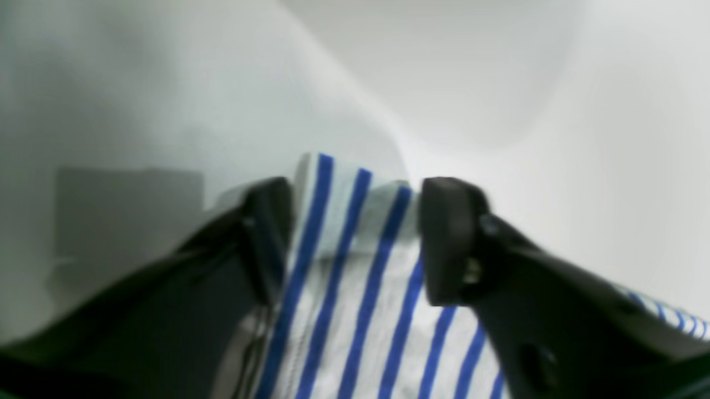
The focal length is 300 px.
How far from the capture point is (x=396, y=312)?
125 millimetres

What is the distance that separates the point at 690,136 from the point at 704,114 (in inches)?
0.54

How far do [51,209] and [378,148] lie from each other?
12.2cm

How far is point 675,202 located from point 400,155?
13.9cm

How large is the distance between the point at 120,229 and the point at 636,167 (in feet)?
0.724

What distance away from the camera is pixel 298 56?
0.117 m

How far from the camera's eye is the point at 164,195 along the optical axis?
111mm

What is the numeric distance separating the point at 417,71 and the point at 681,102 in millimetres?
131

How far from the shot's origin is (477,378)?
13.2 centimetres

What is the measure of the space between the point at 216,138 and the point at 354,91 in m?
0.057

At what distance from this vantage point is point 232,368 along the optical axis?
118 mm

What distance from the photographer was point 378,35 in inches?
4.79

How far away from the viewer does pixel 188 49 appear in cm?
11.2

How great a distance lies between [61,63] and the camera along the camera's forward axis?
0.348 feet

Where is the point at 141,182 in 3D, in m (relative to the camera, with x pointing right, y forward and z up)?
(-0.081, 0.110, 0.008)

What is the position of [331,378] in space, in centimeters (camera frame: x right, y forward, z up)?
(-1.2, 12.3, -7.2)

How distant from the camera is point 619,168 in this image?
0.138 m

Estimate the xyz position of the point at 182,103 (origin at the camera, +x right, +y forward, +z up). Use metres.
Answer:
(-0.066, 0.112, 0.037)
